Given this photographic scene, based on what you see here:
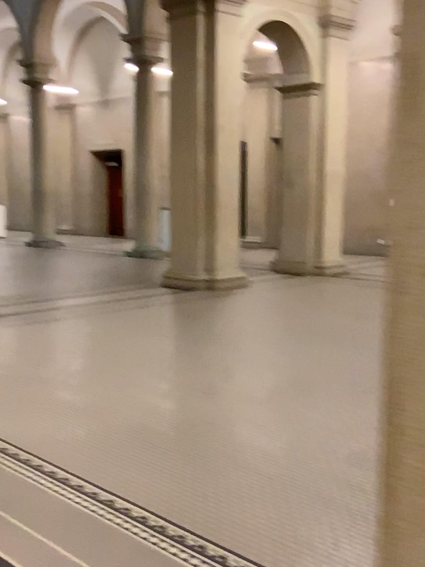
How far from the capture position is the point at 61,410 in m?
4.86

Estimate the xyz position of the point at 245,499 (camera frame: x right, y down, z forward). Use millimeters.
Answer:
(157, 1038, 3600)

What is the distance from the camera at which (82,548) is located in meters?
3.10

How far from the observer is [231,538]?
3203 millimetres

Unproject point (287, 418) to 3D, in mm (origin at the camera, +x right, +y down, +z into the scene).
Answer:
(475, 853, 4764)

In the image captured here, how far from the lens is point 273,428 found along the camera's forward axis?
181 inches

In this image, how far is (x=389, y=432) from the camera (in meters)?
0.95

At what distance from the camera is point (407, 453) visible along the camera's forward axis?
0.92 metres

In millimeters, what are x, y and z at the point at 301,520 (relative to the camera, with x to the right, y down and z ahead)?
(400, 1063, 3364)

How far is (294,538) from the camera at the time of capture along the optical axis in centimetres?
320

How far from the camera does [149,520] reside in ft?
11.0

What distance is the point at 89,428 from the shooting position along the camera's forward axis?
457 centimetres
